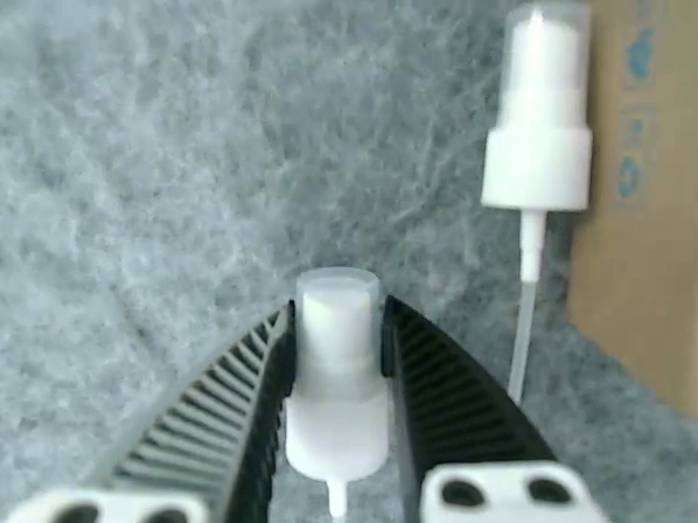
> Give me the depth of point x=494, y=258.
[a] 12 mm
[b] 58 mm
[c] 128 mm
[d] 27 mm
[c] 128 mm
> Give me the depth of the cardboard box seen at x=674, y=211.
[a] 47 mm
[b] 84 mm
[b] 84 mm
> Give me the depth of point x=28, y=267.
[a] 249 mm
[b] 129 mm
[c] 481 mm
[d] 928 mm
[b] 129 mm
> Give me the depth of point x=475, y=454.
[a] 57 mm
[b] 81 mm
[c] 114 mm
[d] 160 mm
[b] 81 mm
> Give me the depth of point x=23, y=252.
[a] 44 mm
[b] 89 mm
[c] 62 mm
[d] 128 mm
[d] 128 mm
